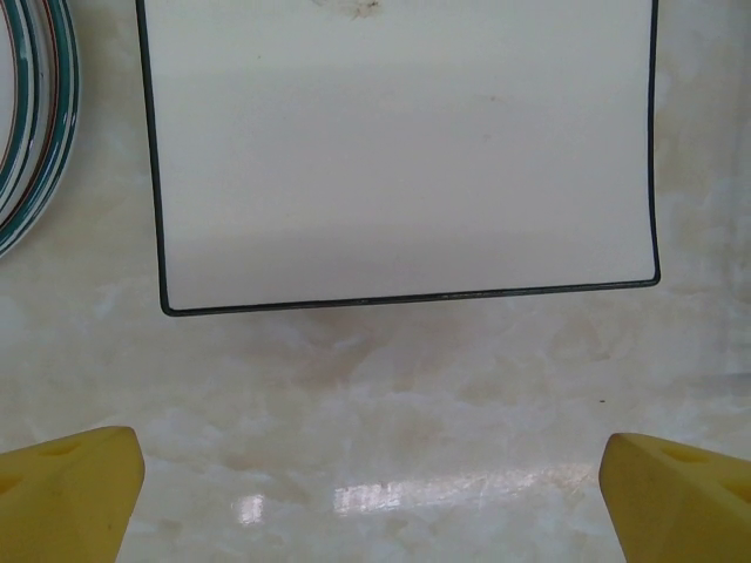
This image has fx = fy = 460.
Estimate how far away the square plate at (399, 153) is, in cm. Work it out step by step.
Actual span ≈ 21.5 cm
Edges: (150, 158), (654, 153)
Span in pixels = √((654 - 150)² + (158 - 153)²) = 504 px
Distance = focal length · actual span / span in pixels = 460 · 21.5 / 504 = 19.6 cm
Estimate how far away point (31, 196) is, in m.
0.185
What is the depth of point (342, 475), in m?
0.247
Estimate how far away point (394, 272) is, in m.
0.198
